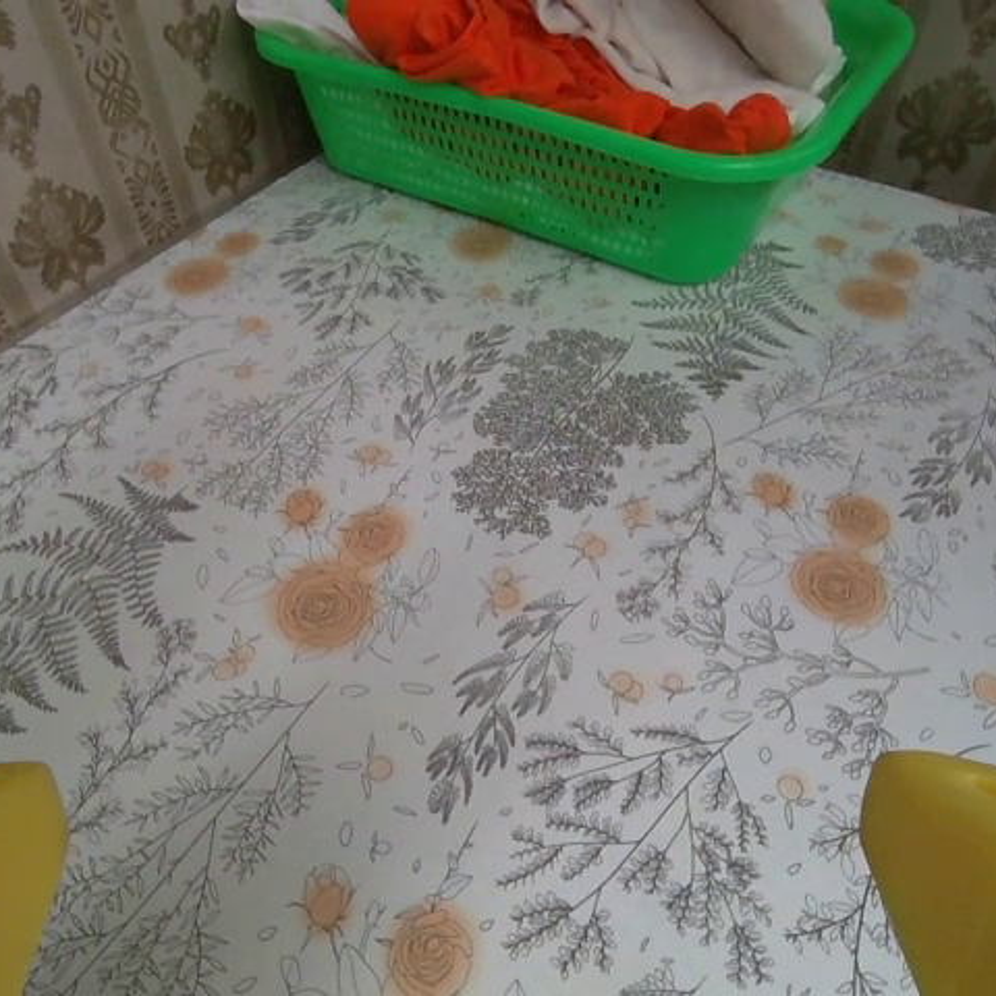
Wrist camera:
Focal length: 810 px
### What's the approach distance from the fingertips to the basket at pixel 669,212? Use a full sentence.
Measured along the approach axis, the fingertips are short of the basket at pixel 669,212 by 38.9 cm.

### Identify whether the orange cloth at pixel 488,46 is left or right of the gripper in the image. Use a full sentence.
From the hand's current position, the orange cloth at pixel 488,46 is to the right.

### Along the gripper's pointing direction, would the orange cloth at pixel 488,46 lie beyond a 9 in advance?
yes

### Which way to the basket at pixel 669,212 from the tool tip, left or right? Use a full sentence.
To reach the basket at pixel 669,212, the hand has to go right.

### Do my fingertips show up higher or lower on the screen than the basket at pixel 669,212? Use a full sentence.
The fingertips are lower in the image.

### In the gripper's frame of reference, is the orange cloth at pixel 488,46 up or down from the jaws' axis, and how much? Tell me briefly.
It's 10.2 cm up.

